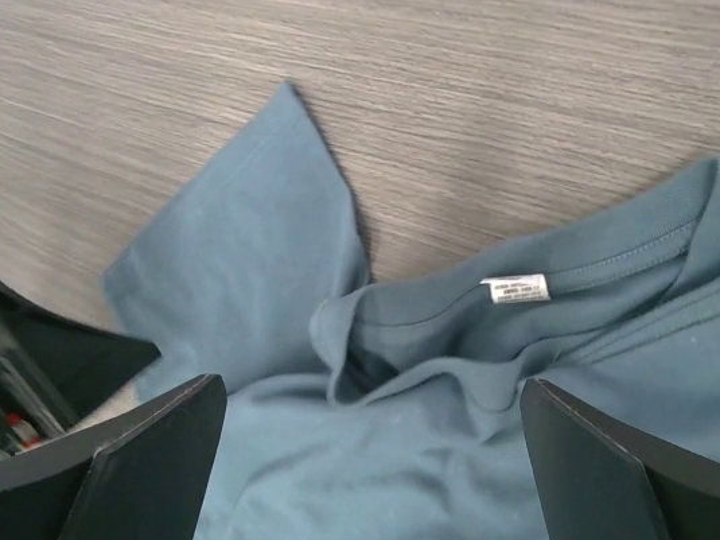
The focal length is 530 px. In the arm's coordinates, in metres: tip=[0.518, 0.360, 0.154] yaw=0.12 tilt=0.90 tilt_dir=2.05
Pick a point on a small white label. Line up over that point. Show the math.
Small white label: at (513, 287)
Where the gripper would land: (469, 345)
Offset right in the picture ≈ 0.020 m
Offset up in the picture ≈ 0.028 m
Picture right, in the arm's axes = (cos(yaw), sin(yaw)) = (cos(0.12), sin(0.12)) = (0.993, 0.120)
Picture up, in the arm's axes = (-sin(yaw), cos(yaw)) = (-0.120, 0.993)
Move = offset right · picture right + offset up · picture up = 0.020 · (0.993, 0.120) + 0.028 · (-0.120, 0.993) = (0.017, 0.030) m
Goal = tip + move = (0.518, 0.360) + (0.017, 0.030) = (0.535, 0.390) m
Distance to move = √(0.017² + 0.030²) = 0.034 m
Lined up to begin with (within 0.02 m)? 0.034 ≥ 0.02, so no
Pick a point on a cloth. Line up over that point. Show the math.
Cloth: at (372, 512)
Where the gripper would land: (469, 345)
Offset right in the picture ≈ -0.059 m
Offset up in the picture ≈ -0.101 m
Picture right, in the arm's axes = (cos(yaw), sin(yaw)) = (cos(0.12), sin(0.12)) = (0.993, 0.120)
Picture up, in the arm's axes = (-sin(yaw), cos(yaw)) = (-0.120, 0.993)
Move = offset right · picture right + offset up · picture up = -0.059 · (0.993, 0.120) + (-0.101) · (-0.120, 0.993) = (-0.046, -0.107) m
Goal = tip + move = (0.518, 0.360) + (-0.046, -0.107) = (0.472, 0.253) m
Distance to move = √((-0.046)² + (-0.107)²) = 0.116 m
Lined up to begin with (within 0.02 m)? 0.116 ≥ 0.02, so no
